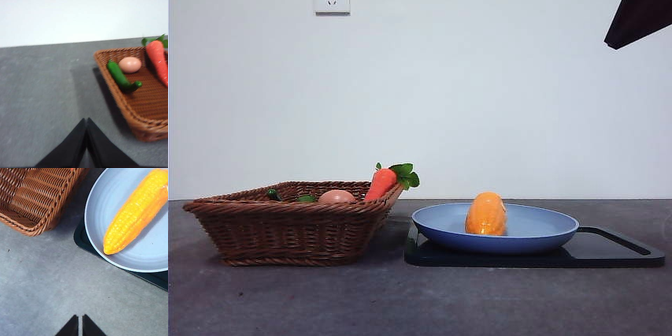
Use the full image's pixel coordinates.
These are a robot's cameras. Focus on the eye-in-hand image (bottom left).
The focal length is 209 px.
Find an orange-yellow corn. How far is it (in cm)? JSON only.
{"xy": [140, 209], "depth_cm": 27.9}
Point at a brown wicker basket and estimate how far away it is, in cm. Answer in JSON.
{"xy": [34, 201], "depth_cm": 41.1}
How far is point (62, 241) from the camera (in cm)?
37.6
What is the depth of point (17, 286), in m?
0.387
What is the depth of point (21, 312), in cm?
36.8
